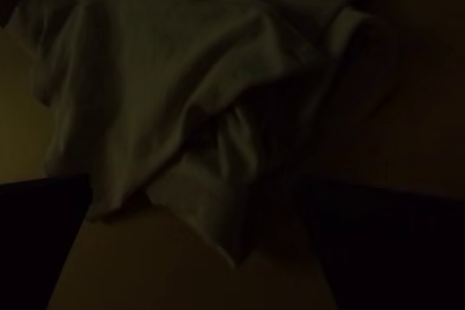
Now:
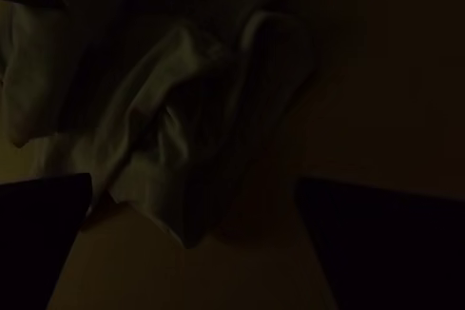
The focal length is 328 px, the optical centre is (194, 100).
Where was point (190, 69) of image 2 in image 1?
[274, 70]
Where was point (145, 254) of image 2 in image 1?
[177, 259]
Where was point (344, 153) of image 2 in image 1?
[414, 182]
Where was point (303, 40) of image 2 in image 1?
[393, 51]
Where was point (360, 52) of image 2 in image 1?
[445, 74]
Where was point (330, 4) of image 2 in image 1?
[419, 13]
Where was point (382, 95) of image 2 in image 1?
[460, 125]
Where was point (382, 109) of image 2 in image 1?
[458, 141]
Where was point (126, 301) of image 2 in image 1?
[149, 305]
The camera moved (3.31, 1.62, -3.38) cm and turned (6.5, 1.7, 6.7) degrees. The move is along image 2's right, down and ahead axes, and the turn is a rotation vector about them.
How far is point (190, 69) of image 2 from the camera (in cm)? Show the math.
Same point in image 1: (274, 70)
Lens distortion: small
Without the rotation = (274, 70) rotated by (-6.5, -1.7, -6.7) degrees = (262, 99)
Shift in x = 262 - 190 = 72 px
Pixels from centre = 262 - 194 = 68 px
Depth = (focal length * move right - pixels from centre * move ahead) / shift = (328 * 3.31 - 68 * (-3.38)) / 72 = (1085.68 - (-229.84)) / 72 = 1315.52 / 72 = 18.3 cm
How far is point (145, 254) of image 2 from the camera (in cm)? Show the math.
Same point in image 1: (177, 259)
Lens distortion: too large to triangulate
Depth by eye: about 22.1 cm
